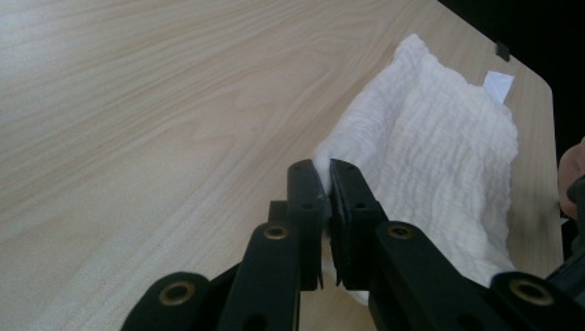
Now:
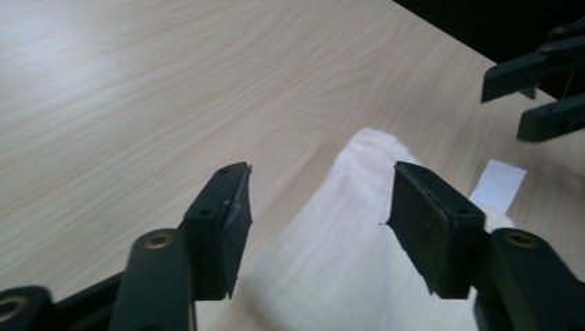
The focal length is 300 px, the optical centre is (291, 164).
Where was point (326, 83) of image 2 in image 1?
[338, 19]
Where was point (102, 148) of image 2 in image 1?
[137, 38]
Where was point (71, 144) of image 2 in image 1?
[104, 30]
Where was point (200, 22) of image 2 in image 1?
out of view
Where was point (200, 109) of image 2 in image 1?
[227, 21]
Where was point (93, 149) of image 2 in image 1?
[127, 38]
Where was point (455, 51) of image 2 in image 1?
[443, 14]
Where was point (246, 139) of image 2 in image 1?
[274, 53]
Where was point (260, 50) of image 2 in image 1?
out of view
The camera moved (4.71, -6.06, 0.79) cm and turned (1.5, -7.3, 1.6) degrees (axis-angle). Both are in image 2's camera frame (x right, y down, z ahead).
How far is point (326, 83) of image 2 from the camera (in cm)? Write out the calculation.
In image 1: (338, 19)
Lens distortion: small
Without the rotation = (338, 19) rotated by (-1.5, 7.3, -1.6) degrees = (373, 23)
Disparity in y = 23 − 83 = -60 px
Pixels from centre = 23 − 164 = -141 px
Depth = (focal length × move down − pixels from centre × move ahead) ÷ disparity = (300 × (-6.06) − (-141) × 0.79) ÷ (-60) = (-1818 − (-111.39)) ÷ (-60) = -1706.61 ÷ (-60) = 28.4 cm
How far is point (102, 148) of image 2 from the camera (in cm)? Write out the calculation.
In image 1: (137, 38)
Lens distortion: small
Without the rotation = (137, 38) rotated by (-1.5, 7.3, -1.6) degrees = (181, 57)
Disparity in y = 57 − 148 = -91 px
Pixels from centre = 57 − 164 = -107 px
Depth = (focal length × move down − pixels from centre × move ahead) ÷ disparity = (300 × (-6.06) − (-107) × 0.79) ÷ (-91) = (-1818 − (-84.53)) ÷ (-91) = -1733.47 ÷ (-91) = 19.0 cm
